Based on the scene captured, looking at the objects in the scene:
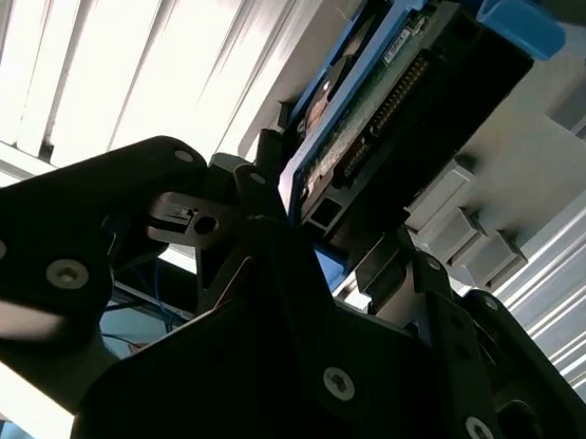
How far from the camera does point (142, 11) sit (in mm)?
228

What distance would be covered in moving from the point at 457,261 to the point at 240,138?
164 millimetres

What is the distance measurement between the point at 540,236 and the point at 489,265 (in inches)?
1.97

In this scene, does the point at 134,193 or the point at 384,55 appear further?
the point at 384,55

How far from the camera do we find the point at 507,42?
3.45 inches

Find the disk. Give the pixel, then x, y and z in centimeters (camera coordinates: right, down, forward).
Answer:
(409,76), at (2.7, -3.4, 9.7)

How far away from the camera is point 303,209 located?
0.119m

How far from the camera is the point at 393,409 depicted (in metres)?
0.073

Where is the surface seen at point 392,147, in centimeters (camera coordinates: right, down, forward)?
(2.4, -1.8, 10.3)

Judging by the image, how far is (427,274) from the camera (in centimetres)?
11.4

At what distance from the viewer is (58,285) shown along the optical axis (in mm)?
65

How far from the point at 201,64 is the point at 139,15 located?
4.2 cm

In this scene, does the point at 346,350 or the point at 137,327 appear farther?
the point at 137,327

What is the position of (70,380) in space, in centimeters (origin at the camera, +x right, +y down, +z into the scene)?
(-3.5, 2.5, 6.5)

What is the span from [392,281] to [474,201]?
0.184 meters

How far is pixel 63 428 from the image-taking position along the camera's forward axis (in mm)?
63

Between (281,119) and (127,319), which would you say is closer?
(281,119)

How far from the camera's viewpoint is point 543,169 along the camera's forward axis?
0.264 meters
